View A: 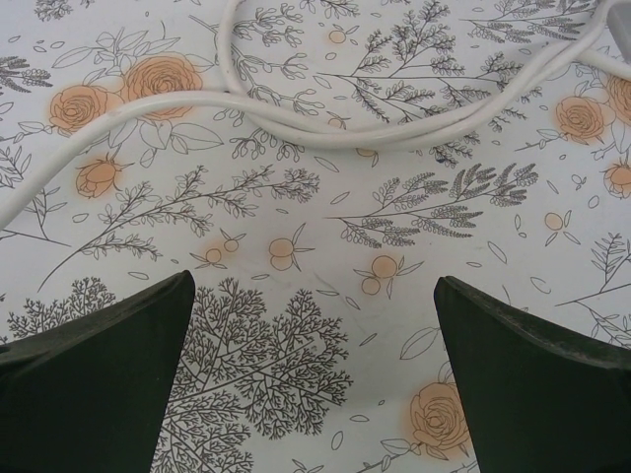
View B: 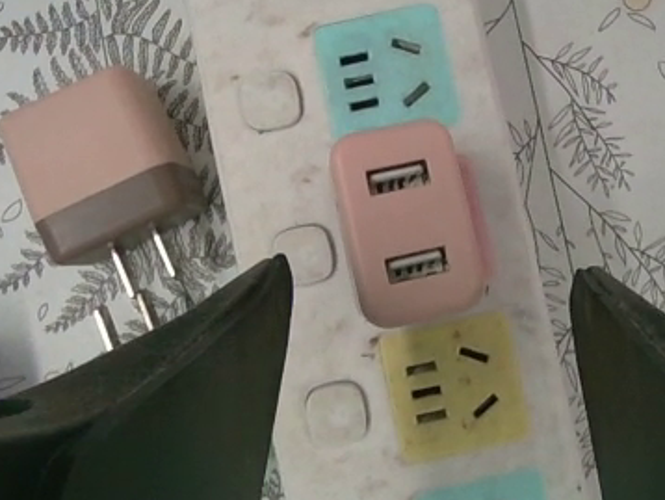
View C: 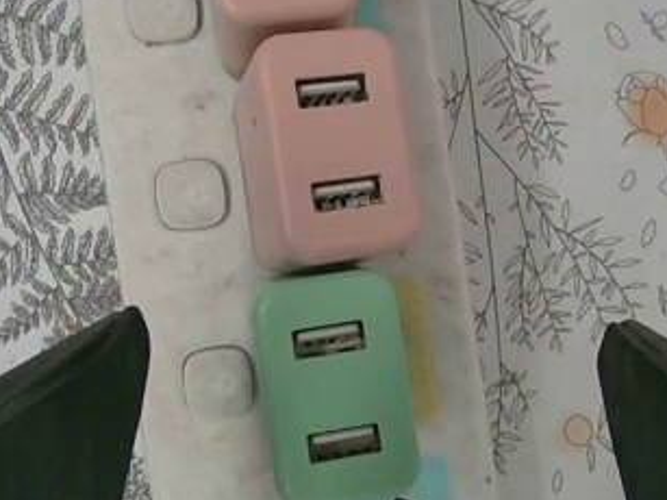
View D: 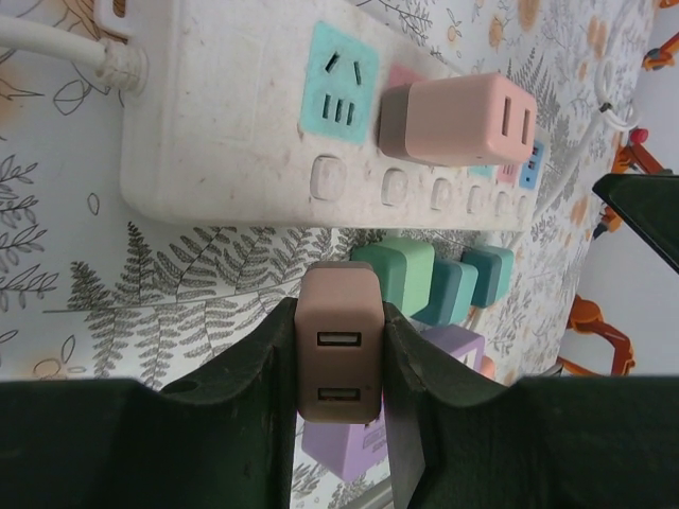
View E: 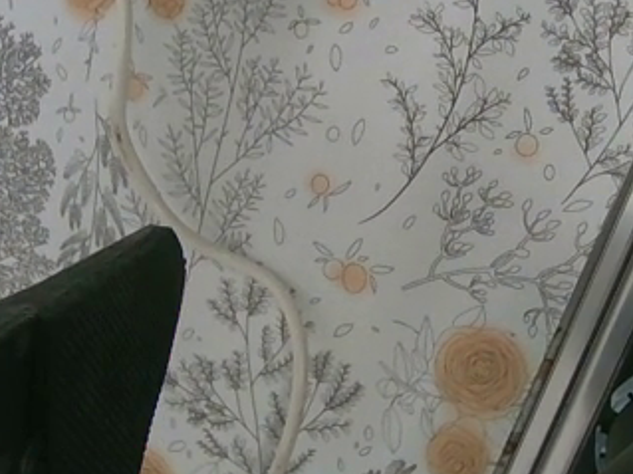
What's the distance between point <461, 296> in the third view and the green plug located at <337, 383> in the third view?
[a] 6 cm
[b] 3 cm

a

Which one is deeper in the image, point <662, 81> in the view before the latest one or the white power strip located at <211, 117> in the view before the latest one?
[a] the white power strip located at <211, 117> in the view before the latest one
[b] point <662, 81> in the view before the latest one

b

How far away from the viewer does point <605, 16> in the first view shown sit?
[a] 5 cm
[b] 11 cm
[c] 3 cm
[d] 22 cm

d

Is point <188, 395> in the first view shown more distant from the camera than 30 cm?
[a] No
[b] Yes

a

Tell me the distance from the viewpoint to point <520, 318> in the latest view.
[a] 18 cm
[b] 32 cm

b

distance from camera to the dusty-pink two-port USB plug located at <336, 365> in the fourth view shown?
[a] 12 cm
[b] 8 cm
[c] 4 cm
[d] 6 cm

a

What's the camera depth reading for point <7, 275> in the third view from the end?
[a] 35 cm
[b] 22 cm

b

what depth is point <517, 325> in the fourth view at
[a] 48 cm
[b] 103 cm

a

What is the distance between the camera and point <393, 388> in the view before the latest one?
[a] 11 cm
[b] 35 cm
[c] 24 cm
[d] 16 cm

a

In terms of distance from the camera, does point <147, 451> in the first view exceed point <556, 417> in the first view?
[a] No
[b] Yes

b

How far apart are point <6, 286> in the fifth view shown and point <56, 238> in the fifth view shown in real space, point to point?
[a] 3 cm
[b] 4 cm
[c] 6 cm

b

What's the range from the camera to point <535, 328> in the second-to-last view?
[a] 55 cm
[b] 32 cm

a

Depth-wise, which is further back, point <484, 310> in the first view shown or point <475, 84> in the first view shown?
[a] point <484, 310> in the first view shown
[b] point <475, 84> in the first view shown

b

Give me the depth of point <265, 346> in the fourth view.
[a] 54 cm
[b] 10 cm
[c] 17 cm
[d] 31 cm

b

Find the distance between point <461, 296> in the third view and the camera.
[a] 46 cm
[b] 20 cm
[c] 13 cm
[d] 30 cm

b

